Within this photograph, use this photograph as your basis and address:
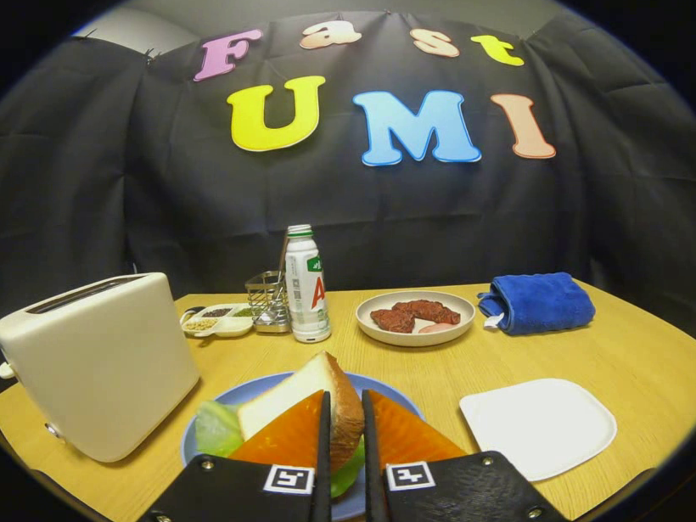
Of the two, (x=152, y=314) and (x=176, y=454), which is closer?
(x=176, y=454)

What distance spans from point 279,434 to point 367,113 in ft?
2.868

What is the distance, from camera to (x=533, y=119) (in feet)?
2.227

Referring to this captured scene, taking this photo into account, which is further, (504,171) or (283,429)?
(504,171)

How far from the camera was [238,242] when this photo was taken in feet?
2.535

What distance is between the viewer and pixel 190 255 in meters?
0.792

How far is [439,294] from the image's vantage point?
0.539 m

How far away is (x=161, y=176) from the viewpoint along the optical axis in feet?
2.462

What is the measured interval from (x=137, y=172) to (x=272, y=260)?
665 mm

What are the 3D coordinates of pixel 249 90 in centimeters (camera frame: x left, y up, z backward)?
(32.7, 67.6, -73.1)

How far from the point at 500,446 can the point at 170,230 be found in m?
0.995

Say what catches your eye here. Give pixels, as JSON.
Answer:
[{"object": "plate", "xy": [389, 394]}, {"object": "bread", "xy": [289, 395]}]

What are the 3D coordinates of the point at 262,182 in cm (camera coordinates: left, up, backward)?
(24.5, 26.3, -75.4)

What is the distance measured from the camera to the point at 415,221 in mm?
752

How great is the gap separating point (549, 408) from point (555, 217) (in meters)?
0.796

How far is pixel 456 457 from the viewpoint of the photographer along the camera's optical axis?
0.067 metres

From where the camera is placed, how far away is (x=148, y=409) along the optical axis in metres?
0.181

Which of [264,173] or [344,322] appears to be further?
[264,173]
